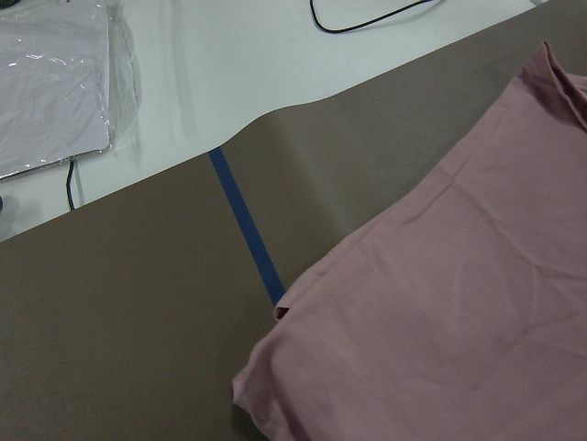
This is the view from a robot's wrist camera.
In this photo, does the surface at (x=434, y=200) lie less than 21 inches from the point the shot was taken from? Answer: yes
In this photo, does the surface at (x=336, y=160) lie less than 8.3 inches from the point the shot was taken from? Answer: no
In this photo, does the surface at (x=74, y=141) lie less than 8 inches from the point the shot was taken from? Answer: no
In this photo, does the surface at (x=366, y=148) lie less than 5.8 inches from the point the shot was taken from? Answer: no
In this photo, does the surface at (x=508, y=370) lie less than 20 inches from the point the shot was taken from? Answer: yes
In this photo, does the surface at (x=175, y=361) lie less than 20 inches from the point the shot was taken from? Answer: yes
